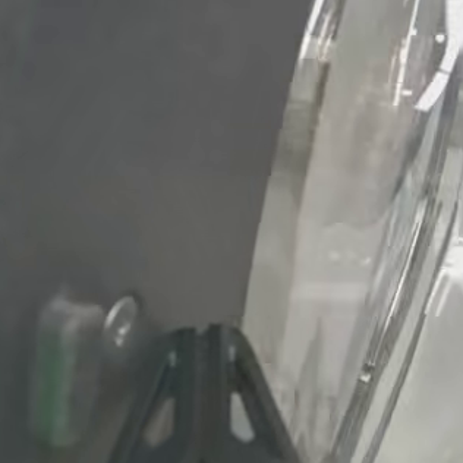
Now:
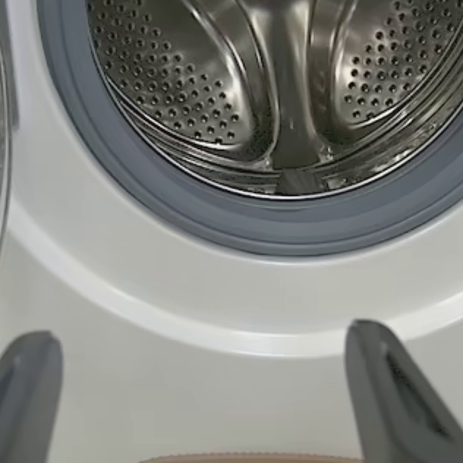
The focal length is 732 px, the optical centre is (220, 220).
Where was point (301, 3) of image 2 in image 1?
out of view
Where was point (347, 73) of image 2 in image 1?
out of view
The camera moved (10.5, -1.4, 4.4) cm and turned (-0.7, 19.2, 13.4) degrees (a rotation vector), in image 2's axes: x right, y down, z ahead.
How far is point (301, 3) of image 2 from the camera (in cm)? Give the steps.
Same point in image 1: out of view, so can't triangulate
Estimated depth ~ 70.0 cm
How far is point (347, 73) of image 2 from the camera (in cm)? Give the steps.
Same point in image 1: out of view, so can't triangulate
Estimated depth ~ 73.8 cm
